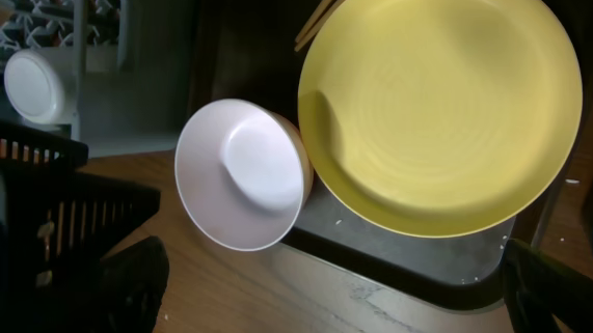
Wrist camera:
How far forward of the tool tip is the white bowl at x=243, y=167, along the tool axis?

7.9 in.

What planar move lines the claw up with the yellow plate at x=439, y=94, no forward motion?

3.1 in right, 0.1 in up.

How far ahead of your fingertips is the yellow plate, counting only the way the gripper faces?

6.5 in.

Where is the white bowl left-right relative to the gripper fingers, and how far?

3.1 in left.

